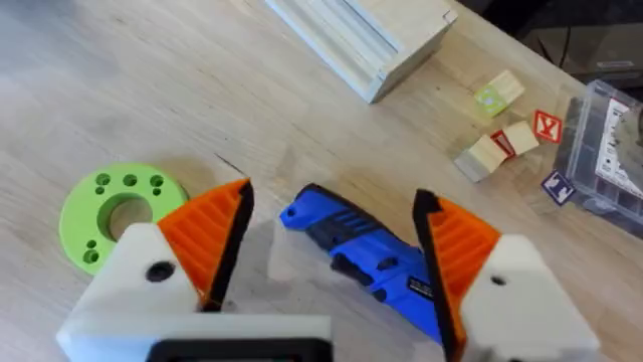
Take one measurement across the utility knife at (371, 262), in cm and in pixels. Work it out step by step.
Physical size ≈ 4.7 cm
Endpoints: (358, 281), (393, 233)
Size in pixels = √((393 - 358)² + (281 - 233)²) = 59 px
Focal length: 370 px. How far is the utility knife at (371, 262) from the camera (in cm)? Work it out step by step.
Distance = focal length × physical size / size in pixels = 370 × 4.7 / 59 = 29.5 cm
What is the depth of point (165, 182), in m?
0.289
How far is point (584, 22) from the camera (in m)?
1.734
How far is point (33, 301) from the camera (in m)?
0.265
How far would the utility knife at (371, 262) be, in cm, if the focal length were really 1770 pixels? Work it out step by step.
Distance = focal length × physical size / size in pixels = 1770 × 4.7 / 59 = 141.0 cm
